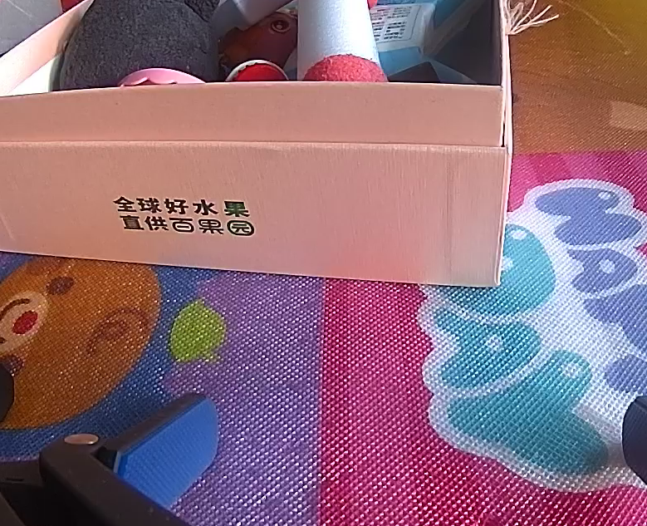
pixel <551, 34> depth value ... 13 inches.
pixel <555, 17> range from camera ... 13 inches.
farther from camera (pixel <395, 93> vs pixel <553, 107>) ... Pixel <553, 107>.
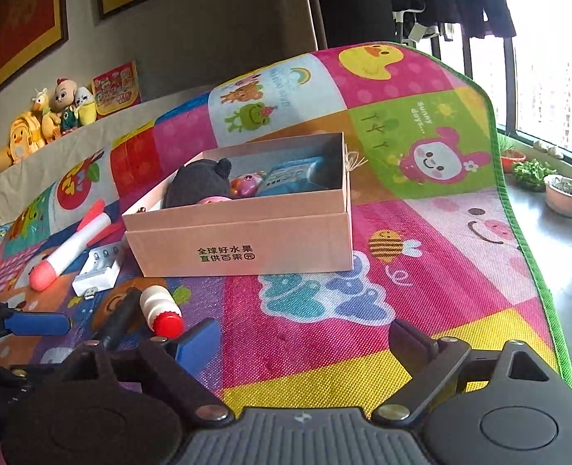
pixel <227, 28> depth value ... 42 inches.
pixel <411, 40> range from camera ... 46 inches.
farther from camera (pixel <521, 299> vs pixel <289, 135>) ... Pixel <289, 135>.
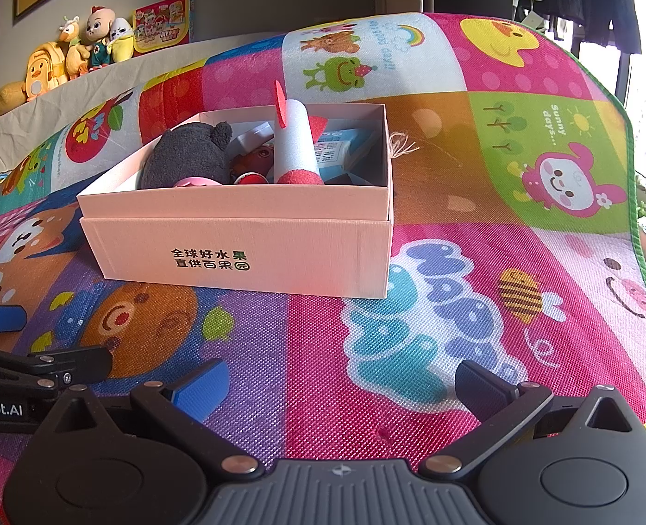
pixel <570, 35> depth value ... 71 inches.
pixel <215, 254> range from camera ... 7 inches.
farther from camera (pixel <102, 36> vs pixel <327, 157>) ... Pixel <102, 36>.
